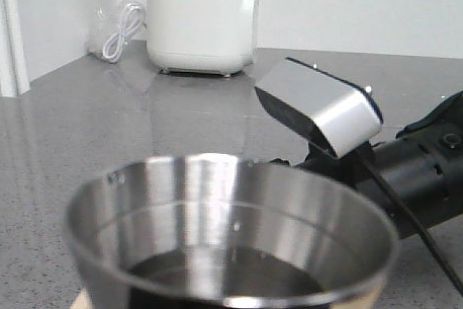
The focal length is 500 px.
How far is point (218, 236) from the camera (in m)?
0.096
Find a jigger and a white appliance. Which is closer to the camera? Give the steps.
Jigger: at (227, 252), depth ~ 9.6 cm
White appliance: at (199, 28), depth ~ 89.5 cm
Compare the depths: 9.6 < 89.5
Answer: jigger
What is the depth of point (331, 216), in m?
0.086
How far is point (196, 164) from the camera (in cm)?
9.2
